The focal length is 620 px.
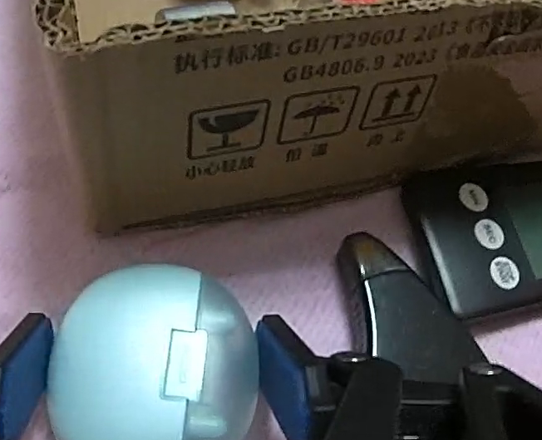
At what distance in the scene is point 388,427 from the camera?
0.275 ft

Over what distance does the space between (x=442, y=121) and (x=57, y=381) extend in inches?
5.01

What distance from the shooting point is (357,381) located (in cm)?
10.0

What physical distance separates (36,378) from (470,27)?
0.435 feet

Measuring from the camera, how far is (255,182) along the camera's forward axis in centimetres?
17.4

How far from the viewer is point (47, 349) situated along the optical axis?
0.455 ft

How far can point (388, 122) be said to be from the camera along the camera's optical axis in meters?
0.169

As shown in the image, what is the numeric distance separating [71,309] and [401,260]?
93mm

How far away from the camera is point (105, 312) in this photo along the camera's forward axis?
0.450 feet

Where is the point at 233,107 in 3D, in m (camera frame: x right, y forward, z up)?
(-0.009, 0.144, 0.026)

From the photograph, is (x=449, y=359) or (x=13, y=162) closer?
(x=449, y=359)

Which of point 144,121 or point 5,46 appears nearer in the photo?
point 144,121

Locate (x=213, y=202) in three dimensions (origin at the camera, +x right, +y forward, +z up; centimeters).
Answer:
(-1.6, 17.6, 0.5)

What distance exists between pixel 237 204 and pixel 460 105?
7.2cm

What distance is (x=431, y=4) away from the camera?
0.136m

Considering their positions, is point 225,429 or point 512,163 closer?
point 225,429

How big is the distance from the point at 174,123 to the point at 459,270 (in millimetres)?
96

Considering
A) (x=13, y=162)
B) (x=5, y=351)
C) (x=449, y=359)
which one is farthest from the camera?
(x=13, y=162)

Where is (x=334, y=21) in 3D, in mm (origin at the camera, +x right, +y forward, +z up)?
(15, 129, 42)

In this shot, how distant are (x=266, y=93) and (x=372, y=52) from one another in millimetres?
27

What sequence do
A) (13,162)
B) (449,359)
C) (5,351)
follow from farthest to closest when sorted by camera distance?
(13,162)
(449,359)
(5,351)

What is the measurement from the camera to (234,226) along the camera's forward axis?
186 millimetres

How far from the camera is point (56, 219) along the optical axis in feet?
0.581
